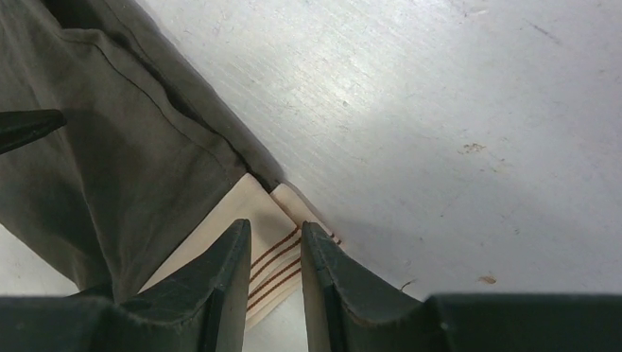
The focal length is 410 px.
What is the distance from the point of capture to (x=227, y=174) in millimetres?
160

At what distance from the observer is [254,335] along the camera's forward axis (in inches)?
7.71

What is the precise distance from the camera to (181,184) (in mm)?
167

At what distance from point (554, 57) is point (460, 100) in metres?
0.03

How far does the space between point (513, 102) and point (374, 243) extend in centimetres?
6.5

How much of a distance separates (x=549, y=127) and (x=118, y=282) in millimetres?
191

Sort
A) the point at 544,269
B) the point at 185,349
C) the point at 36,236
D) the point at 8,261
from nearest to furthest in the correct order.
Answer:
the point at 185,349 < the point at 544,269 < the point at 36,236 < the point at 8,261

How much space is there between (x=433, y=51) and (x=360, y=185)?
5.0 cm

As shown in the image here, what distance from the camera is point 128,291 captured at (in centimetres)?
19.6

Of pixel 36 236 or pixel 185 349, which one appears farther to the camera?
pixel 36 236

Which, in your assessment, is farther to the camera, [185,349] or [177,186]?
[177,186]

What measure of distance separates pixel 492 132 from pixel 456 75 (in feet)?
0.07

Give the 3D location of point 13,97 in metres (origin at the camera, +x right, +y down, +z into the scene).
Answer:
(-0.148, -0.039, 0.193)

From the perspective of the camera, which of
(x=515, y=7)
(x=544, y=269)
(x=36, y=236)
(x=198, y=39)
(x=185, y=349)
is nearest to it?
(x=185, y=349)

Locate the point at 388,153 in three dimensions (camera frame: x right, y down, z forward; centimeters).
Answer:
(2.6, -0.7, 13.8)

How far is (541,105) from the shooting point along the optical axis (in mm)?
116

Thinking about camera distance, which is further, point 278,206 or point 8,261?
point 8,261

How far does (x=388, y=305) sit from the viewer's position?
0.245 ft

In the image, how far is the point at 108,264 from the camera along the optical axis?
194 millimetres

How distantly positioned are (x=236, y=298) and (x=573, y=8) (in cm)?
11.2

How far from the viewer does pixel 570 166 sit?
0.12 metres

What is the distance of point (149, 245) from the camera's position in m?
0.18

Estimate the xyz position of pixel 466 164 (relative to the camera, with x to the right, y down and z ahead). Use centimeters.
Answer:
(4.8, -0.4, 13.0)
